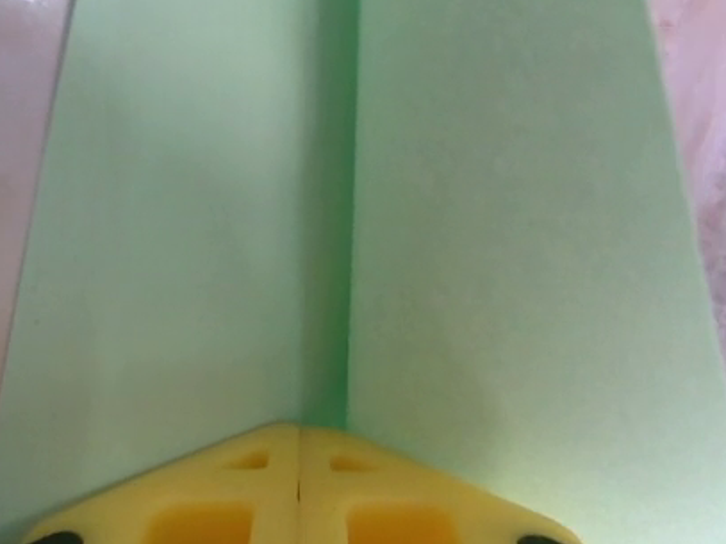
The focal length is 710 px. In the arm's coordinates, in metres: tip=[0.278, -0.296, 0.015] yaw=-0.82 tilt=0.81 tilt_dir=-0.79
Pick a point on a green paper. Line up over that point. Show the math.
Green paper: pixel (532, 348)
Going straight down, the gripper lands at: (290, 453)
Gap right in the image ≈ 0.013 m
Gap up in the image ≈ 0.024 m
Image right, in the arm's axes = (cos(yaw), sin(yaw)) = (cos(-0.82), sin(-0.82)) = (0.682, -0.731)
Image up, in the arm's axes = (-sin(yaw), cos(yaw)) = (0.731, 0.682)
Move = gap right × image right + gap up × image up = 0.013 × (0.682, -0.731) + 0.024 × (0.731, 0.682) = (0.026, 0.007) m
Target = tip + move = (0.278, -0.296) + (0.026, 0.007) = (0.304, -0.289) m
Distance to move = √(0.026² + 0.007²) = 0.027 m
Already lined up (within 0.02 m)? 0.027 ≥ 0.02, so no
